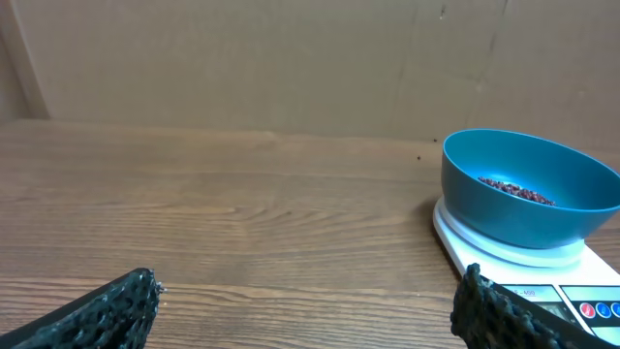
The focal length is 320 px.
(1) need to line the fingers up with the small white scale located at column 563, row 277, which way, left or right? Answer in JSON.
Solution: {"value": "right"}
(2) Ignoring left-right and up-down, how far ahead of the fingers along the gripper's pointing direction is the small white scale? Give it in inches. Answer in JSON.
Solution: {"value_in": 6.0}
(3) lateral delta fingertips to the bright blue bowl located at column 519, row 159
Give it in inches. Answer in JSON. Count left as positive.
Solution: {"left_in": -10.3}
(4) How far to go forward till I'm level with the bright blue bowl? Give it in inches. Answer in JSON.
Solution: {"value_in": 11.4}
